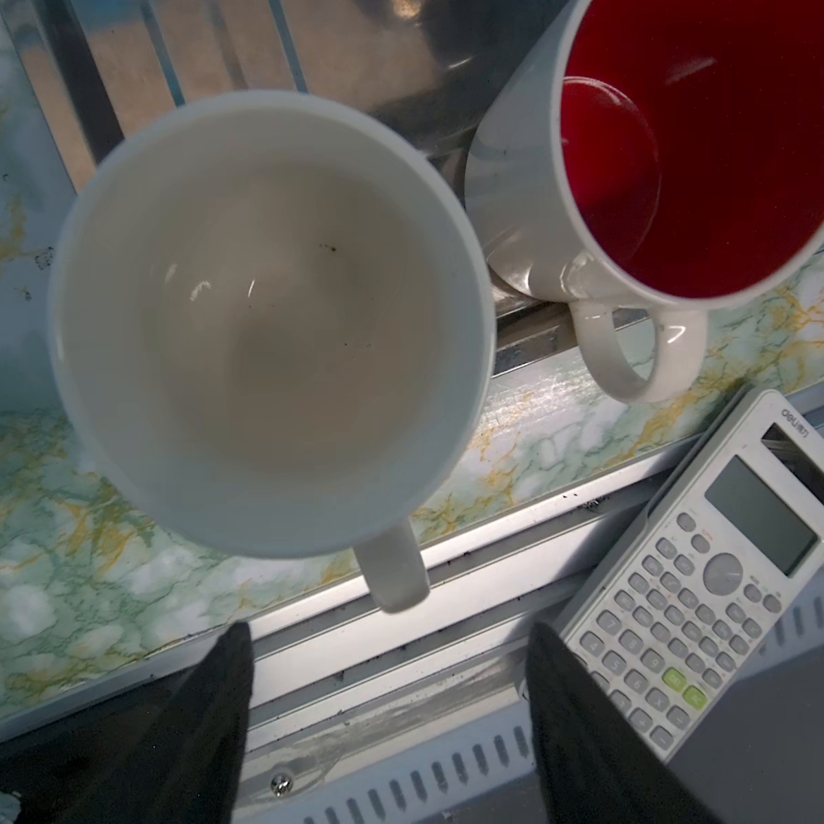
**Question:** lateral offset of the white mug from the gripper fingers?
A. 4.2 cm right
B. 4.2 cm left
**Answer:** B. 4.2 cm left

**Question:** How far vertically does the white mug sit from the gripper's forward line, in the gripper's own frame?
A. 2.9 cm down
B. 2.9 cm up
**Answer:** B. 2.9 cm up

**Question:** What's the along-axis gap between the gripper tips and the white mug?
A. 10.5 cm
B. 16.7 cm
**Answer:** A. 10.5 cm

